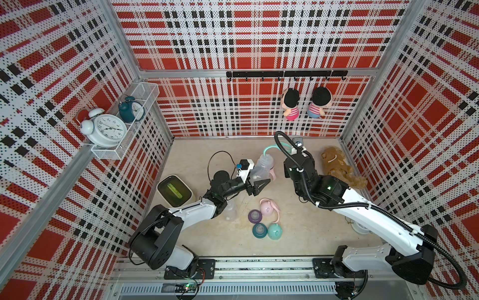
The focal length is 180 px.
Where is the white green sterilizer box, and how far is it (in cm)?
(176, 193), 91.8 cm
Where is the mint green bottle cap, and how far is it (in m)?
(274, 231), 0.810 m
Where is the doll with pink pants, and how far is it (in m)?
(290, 97), 0.952 m
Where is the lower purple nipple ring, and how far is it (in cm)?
(254, 216), 87.9 cm
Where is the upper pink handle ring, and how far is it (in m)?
(275, 205), 0.920 m
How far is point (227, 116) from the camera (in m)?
1.170
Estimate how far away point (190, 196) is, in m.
0.896
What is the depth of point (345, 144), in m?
1.260
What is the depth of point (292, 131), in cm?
127.9
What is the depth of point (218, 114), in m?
1.154
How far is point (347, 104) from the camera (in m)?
1.087
